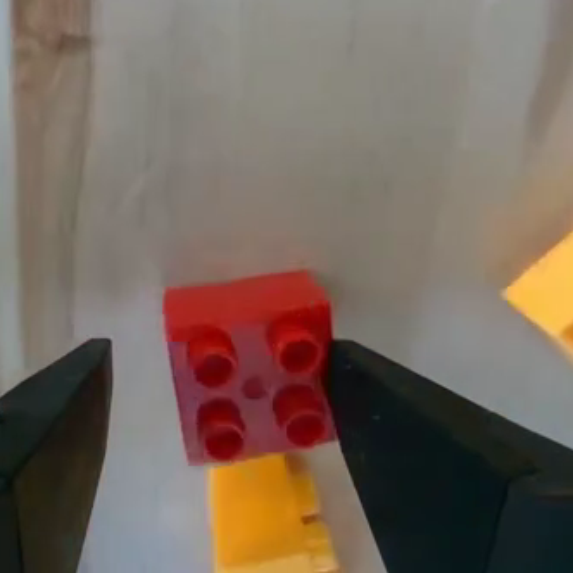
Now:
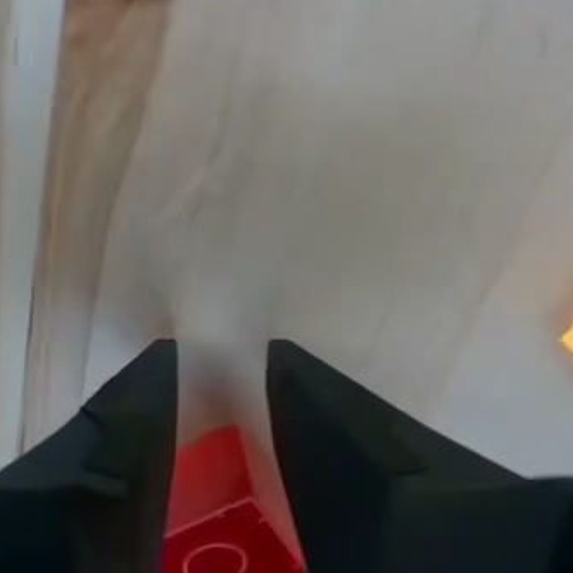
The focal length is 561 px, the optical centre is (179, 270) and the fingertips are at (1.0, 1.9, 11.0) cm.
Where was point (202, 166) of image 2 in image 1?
[141, 172]
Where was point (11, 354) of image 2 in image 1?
[9, 346]
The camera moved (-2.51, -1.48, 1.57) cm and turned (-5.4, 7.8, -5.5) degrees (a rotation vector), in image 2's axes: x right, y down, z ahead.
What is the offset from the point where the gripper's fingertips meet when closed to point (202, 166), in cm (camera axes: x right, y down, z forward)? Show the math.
Same point in image 1: (141, 172)
Lens distortion: small
Without the rotation = (141, 172) rotated by (5.4, -7.8, 5.5) degrees = (74, 107)
Shift in x = 74 - 202 = -128 px
Pixels from centre = 74 - 179 = -105 px
Depth = (focal length * move right - pixels from centre * move ahead) / shift = (561 * (-2.51) - (-105) * 1.57) / (-128) = (-1408.11 - (-164.85)) / (-128) = -1243.26 / (-128) = 9.7 cm
Right of the camera = (x - centre x) * depth / focal length = (202 - 179) * 9.7 / 561 = 0.4 cm
Down from the camera = (y - centre y) * depth / focal length = (166 - 270) * 9.7 / 561 = -1.8 cm
Offset = (right, down, depth) - fingertips = (0.4, -1.8, 9.7) - (1.0, 1.9, 11.0) = (-0.6, -3.7, -1.3) cm
Between the fingers? no
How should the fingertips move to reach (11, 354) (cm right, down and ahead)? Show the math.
Same point in image 1: (9, 346)
Lens distortion: small
Without the rotation = (9, 346) rotated by (5.4, -7.8, 5.5) degrees = (-81, 274)
Shift in x = -81 - 11 = -92 px
Pixels from centre = -81 - 179 = -260 px
Depth = (focal length * move right - pixels from centre * move ahead) / shift = (561 * (-2.51) - (-260) * 1.57) / (-92) = (-1408.11 - (-408.2)) / (-92) = -999.91 / (-92) = 10.9 cm
Right of the camera = (x - centre x) * depth / focal length = (11 - 179) * 10.9 / 561 = -3.3 cm
Down from the camera = (y - centre y) * depth / focal length = (354 - 270) * 10.9 / 561 = 1.6 cm
Offset = (right, down, depth) - fingertips = (-3.3, 1.6, 10.9) - (1.0, 1.9, 11.0) = (-4.3, -0.3, -0.1) cm
Between the fingers? maybe
